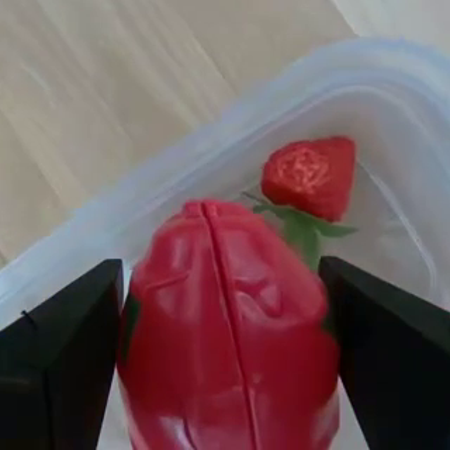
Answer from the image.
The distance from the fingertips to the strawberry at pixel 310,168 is 58 mm.
